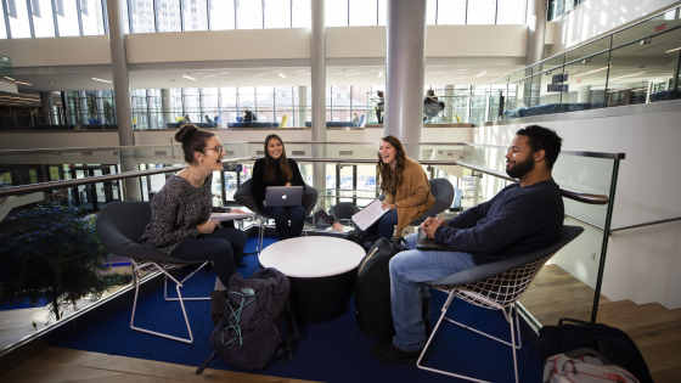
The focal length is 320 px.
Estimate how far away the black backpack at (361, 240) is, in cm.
281.8
